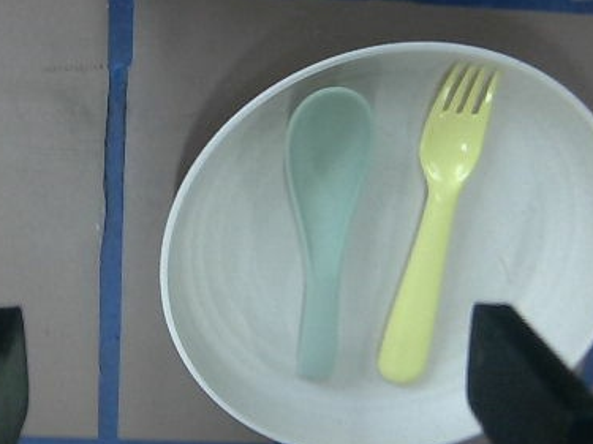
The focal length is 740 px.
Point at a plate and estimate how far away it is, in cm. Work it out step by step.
Position in the image: (540, 240)
Edges: (199, 385), (586, 107)
Apparent size = sqrt((586 - 199)**2 + (385 - 107)**2) = 477 px
Physical size ~ 19.5 cm
Depth = focal length * physical size / apparent size = 740 * 19.5 / 477 = 30.3 cm
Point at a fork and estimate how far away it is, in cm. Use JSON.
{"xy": [459, 114], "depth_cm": 29.8}
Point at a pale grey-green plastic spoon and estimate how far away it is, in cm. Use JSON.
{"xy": [329, 138], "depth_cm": 31.4}
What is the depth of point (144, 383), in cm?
35.8
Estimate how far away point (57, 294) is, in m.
0.337
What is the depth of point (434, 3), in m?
0.294
